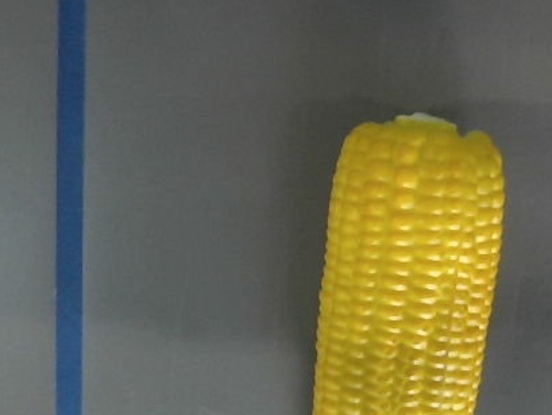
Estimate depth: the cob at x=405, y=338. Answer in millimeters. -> 168 mm, roughly.
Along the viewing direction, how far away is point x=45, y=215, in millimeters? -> Point x=45, y=215 sits about 227 mm away.
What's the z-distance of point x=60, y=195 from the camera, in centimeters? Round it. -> Roughly 23 cm.
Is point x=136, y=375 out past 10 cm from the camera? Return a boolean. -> True
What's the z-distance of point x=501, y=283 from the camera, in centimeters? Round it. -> 21 cm from the camera.
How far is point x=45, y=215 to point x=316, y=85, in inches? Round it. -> Somewhere around 4 in.
